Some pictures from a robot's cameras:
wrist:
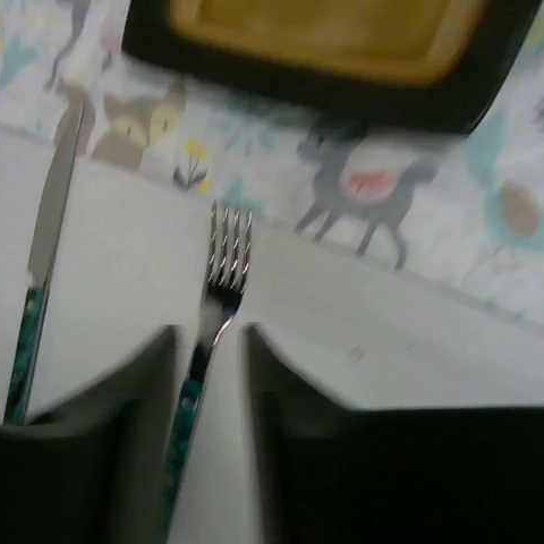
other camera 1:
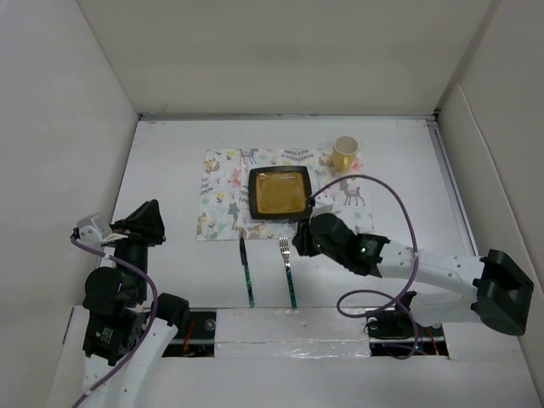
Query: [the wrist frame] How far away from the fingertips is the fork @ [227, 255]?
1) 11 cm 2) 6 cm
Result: 1)
